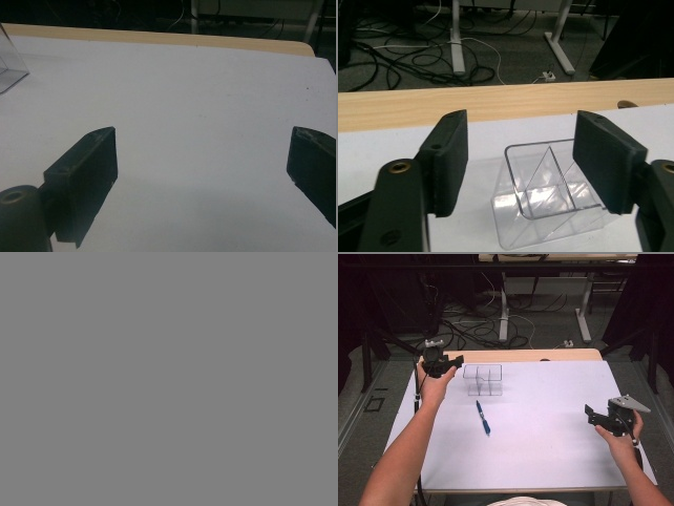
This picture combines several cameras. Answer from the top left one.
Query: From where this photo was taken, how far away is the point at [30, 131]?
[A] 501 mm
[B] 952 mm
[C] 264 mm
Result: C
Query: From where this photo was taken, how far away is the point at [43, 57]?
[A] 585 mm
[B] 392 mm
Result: B
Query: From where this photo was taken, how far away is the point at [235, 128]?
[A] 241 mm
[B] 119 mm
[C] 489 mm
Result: A
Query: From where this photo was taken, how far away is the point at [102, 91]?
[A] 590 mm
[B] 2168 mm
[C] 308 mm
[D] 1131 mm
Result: C
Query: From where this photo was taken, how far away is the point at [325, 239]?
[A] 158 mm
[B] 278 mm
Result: A
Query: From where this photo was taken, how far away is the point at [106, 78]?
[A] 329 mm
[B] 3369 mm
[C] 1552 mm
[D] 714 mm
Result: A
